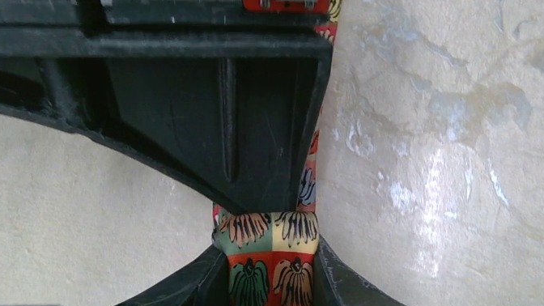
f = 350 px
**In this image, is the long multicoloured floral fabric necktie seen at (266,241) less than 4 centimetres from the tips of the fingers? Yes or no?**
yes

